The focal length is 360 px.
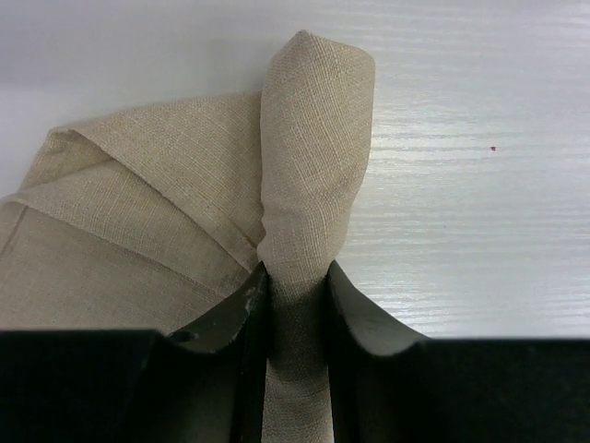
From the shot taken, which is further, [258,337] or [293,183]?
[293,183]

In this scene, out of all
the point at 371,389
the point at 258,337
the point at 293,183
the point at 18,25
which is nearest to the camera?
the point at 371,389

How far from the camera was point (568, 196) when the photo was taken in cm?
16.1

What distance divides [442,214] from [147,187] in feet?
0.419

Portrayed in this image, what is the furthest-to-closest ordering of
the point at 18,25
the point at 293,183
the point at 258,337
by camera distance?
the point at 18,25 → the point at 293,183 → the point at 258,337

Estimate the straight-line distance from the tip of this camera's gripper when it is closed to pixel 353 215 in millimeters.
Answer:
34

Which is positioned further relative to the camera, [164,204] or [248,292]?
[164,204]

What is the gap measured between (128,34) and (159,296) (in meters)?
0.111

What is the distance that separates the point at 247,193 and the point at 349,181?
43 millimetres

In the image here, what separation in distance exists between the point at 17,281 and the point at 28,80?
0.276ft

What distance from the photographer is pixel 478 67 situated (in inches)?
6.20

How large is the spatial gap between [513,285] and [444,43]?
0.111 meters

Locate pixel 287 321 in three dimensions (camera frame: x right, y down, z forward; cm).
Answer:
(-0.4, 3.4, 12.4)

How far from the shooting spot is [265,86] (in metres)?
0.137

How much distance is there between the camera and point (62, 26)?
5.87 inches

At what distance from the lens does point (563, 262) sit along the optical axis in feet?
0.530

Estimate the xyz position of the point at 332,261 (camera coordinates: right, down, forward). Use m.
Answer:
(0.012, 0.015, 0.139)

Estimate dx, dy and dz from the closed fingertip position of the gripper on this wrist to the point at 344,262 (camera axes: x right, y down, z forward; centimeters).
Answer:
(2.1, -0.1, 0.8)

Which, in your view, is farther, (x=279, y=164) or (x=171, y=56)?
(x=171, y=56)

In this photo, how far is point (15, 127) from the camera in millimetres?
150

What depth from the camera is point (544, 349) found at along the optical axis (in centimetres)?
3.4

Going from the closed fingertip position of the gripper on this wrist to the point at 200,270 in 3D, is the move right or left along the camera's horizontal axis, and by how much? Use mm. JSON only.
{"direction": "left", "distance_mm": 41}

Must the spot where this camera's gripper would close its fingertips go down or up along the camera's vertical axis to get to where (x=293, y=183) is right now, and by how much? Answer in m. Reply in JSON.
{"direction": "up", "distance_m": 0.032}

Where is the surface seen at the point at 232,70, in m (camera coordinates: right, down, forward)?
(-0.029, -0.065, 0.153)

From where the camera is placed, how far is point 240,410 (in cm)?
7.3

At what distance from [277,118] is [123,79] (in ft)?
0.240

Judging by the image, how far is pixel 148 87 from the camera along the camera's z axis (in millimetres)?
152
